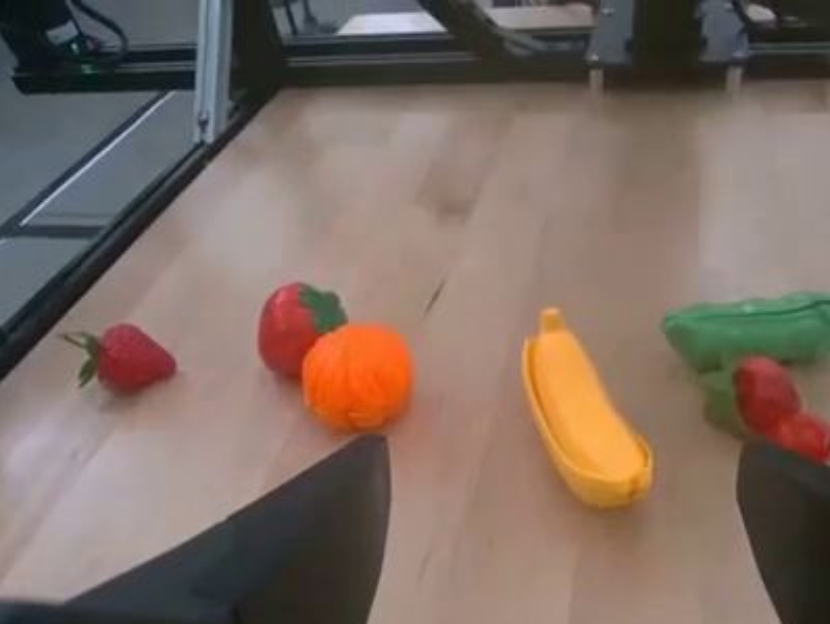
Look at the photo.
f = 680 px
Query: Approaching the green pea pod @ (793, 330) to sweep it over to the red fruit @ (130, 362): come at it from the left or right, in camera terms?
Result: right
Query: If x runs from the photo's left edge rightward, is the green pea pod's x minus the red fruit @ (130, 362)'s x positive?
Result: yes
